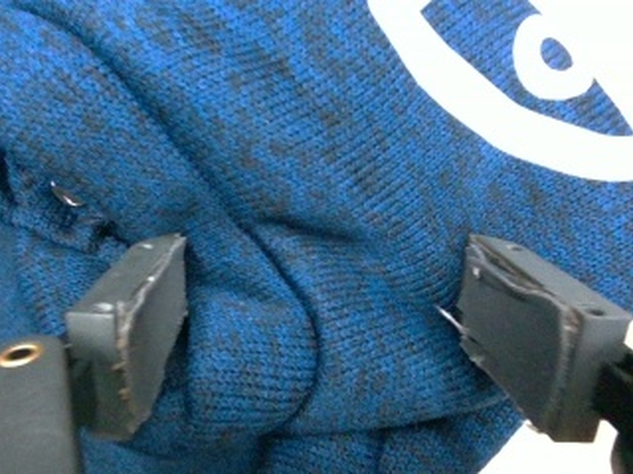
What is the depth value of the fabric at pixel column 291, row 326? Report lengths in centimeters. 8.8
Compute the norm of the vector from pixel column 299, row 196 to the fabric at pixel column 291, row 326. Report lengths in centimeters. 3.2
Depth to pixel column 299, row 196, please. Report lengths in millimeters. 104
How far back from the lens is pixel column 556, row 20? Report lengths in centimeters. 15.0
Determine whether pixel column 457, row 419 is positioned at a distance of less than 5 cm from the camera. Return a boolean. False
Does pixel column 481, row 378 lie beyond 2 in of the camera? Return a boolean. True
